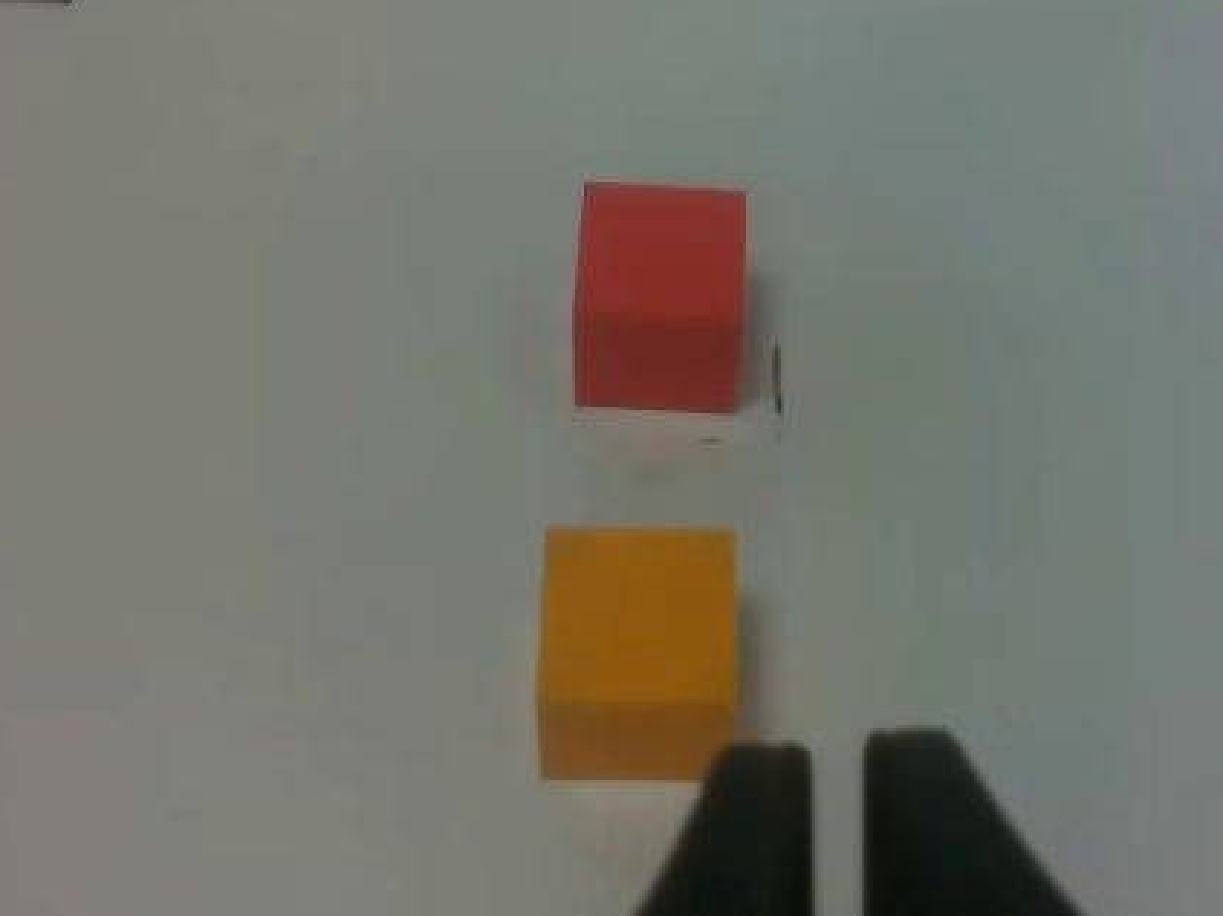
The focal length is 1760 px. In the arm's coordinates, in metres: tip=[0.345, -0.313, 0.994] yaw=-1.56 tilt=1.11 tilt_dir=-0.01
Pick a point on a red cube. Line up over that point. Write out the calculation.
Red cube: at (657, 316)
Spot straight below the gripper: below the image
Gap right in the image ≈ -0.012 m
Gap up in the image ≈ 0.224 m
Image right, in the arm's axes = (cos(yaw), sin(yaw)) = (cos(-1.56), sin(-1.56)) = (0.011, -1.000)
Image up, in the arm's axes = (-sin(yaw), cos(yaw)) = (1.000, 0.011)
Move = gap right * image right + gap up * image up = -0.012 * (0.011, -1.000) + 0.224 * (1.000, 0.011) = (0.224, 0.014) m
New position = tip + move = (0.345, -0.313) + (0.224, 0.014) = (0.569, -0.299) m
Distance to move = sqrt(0.224^2 + 0.014^2) = 0.224 m
Lined up to begin with (within 0.02 m)? 0.224 >= 0.02, so no
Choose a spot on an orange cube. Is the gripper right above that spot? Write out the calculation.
Orange cube: at (637, 619)
Spot straight below the gripper: below the image
Gap right in the image ≈ -0.014 m
Gap up in the image ≈ 0.143 m
Image right, in the arm's axes = (cos(yaw), sin(yaw)) = (cos(-1.56), sin(-1.56)) = (0.011, -1.000)
Image up, in the arm's axes = (-sin(yaw), cos(yaw)) = (1.000, 0.011)
Move = gap right * image right + gap up * image up = -0.014 * (0.011, -1.000) + 0.143 * (1.000, 0.011) = (0.143, 0.016) m
New position = tip + move = (0.345, -0.313) + (0.143, 0.016) = (0.488, -0.297) m
Distance to move = sqrt(0.143^2 + 0.016^2) = 0.144 m
Lined up (within 0.02 m)? 0.144 >= 0.02, so no
